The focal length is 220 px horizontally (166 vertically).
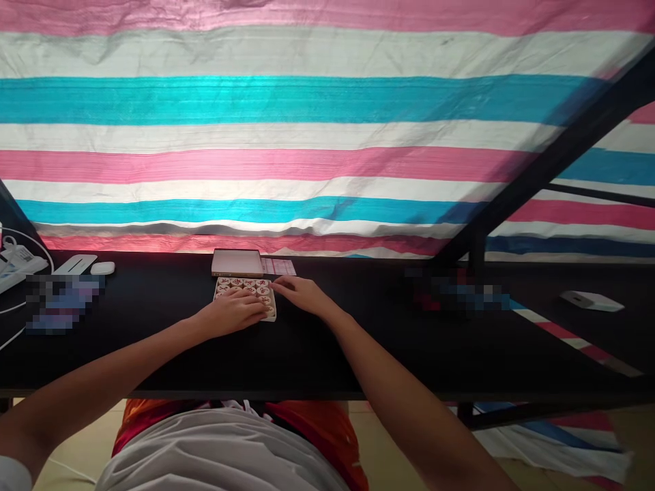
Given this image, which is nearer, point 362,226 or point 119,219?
point 119,219

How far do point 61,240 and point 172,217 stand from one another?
0.335 meters

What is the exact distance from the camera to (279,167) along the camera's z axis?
444 mm

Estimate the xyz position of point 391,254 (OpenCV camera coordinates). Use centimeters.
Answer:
(17.0, 3.5, 80.5)

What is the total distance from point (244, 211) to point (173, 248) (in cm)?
24.1

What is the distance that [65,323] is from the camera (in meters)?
0.231

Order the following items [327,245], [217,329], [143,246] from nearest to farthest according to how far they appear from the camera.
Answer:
[217,329]
[143,246]
[327,245]

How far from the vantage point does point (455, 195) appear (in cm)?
64.1

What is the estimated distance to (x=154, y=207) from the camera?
14.83 inches

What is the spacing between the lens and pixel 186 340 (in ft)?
0.833

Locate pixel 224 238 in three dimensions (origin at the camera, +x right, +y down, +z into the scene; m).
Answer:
(-0.247, -0.026, 0.523)

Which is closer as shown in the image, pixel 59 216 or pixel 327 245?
pixel 59 216

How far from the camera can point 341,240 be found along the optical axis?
2.167 ft

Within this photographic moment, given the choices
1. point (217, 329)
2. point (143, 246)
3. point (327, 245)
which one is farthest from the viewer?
point (327, 245)

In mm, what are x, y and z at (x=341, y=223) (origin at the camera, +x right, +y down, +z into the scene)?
(30, -70, 599)

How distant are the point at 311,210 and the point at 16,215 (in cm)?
70.2

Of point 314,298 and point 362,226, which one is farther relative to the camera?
point 362,226

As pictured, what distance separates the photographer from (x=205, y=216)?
1.480ft

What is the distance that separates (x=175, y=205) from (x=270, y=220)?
23.2 cm

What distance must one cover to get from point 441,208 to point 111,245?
0.824 metres

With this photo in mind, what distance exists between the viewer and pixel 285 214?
0.543 metres

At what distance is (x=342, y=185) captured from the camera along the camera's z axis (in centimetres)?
55.9

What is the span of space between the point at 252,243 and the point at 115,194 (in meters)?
0.358
